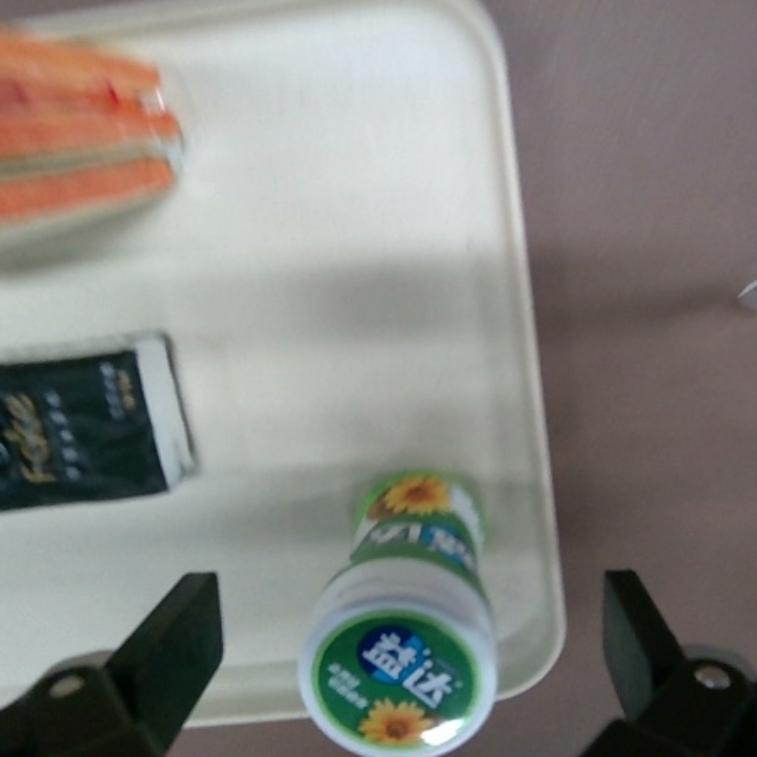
the cream tray located at (335, 151) relative to gripper = left by 3.3 cm / up by 11.3 cm / forward by 8.1 cm
lateral and vertical fingertip move to the green gum located at (403, 641) = left by 0.5 cm / down by 2.4 cm
the green gum located at (403, 641) along-axis distance ahead of gripper = 1.2 cm
